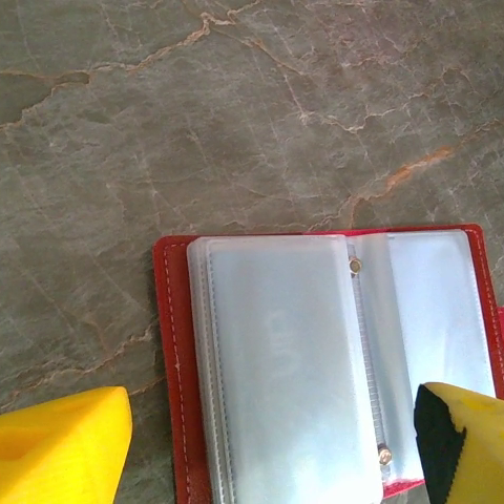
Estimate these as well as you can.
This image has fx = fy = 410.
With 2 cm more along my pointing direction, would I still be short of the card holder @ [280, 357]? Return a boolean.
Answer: true
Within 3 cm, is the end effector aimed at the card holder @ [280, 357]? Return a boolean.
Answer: true
